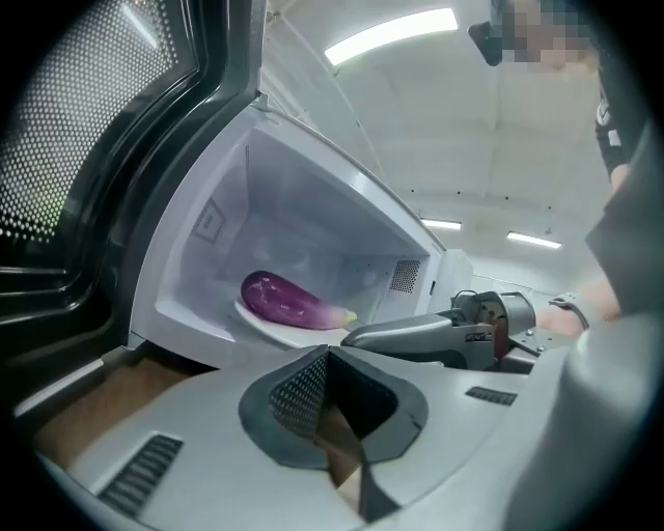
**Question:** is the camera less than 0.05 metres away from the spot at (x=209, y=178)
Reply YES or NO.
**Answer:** NO

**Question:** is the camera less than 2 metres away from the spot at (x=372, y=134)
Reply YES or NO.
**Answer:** NO

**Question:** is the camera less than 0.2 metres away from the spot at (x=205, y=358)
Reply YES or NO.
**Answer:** YES

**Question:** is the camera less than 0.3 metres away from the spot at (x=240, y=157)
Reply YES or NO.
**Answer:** YES

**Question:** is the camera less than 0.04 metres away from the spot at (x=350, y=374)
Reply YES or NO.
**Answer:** NO

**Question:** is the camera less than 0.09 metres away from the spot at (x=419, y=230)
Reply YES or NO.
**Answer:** NO

